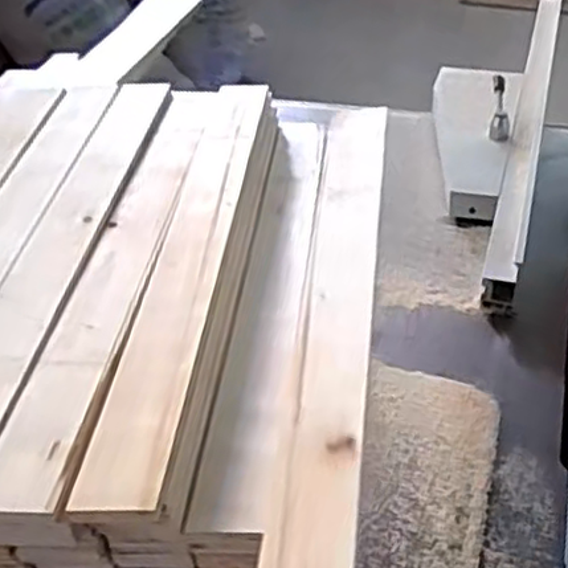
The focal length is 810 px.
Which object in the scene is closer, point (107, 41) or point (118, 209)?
point (118, 209)

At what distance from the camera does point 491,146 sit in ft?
4.01

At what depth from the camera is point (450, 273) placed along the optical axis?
3.496 ft

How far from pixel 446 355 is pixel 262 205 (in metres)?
0.31

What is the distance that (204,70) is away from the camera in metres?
2.41

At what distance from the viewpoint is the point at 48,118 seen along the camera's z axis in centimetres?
109.4

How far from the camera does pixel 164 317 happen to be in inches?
31.58

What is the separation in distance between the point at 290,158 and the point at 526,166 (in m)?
0.33

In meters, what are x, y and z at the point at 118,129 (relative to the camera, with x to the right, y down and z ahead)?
(-0.203, -0.190, 1.093)

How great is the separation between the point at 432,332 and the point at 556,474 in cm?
25.2

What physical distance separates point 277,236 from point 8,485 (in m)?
0.48

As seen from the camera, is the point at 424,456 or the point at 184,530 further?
the point at 424,456

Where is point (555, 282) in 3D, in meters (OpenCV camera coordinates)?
(0.353, -0.004, 1.030)

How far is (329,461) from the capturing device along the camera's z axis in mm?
618

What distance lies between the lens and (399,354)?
36.90 inches

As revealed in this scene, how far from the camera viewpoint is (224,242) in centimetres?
90.5

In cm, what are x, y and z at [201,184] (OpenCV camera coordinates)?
(-9.2, -11.3, 99.2)

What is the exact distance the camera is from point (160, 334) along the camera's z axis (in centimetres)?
78.5

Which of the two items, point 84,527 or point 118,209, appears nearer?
point 84,527

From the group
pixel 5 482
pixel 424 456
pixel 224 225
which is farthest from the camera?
pixel 224 225

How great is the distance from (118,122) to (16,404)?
0.50 m

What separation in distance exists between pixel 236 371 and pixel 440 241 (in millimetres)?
422

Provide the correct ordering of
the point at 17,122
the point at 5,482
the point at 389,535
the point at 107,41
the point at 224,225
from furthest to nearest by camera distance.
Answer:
the point at 107,41 > the point at 17,122 > the point at 224,225 > the point at 389,535 > the point at 5,482
